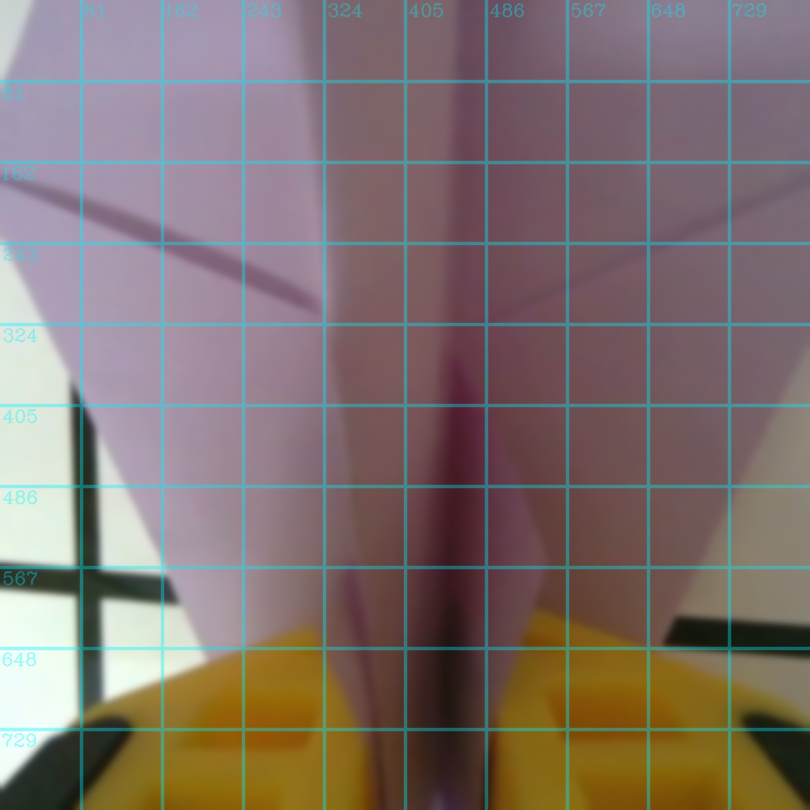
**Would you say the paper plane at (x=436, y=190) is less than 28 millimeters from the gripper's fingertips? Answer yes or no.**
no

